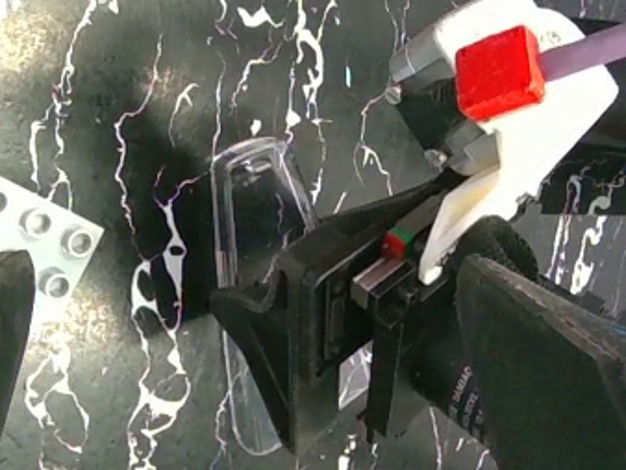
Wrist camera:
Which one's further back, the surface at (x=102, y=333) or the surface at (x=602, y=119)?
(a) the surface at (x=102, y=333)
(b) the surface at (x=602, y=119)

b

Depth to the surface at (x=273, y=198), please.
(a) 13.3 inches
(b) 8.6 inches
(c) 5.6 inches

a

The surface at (x=567, y=398) — depth?
(a) 4.1 inches
(b) 13.9 inches
(c) 7.5 inches

a

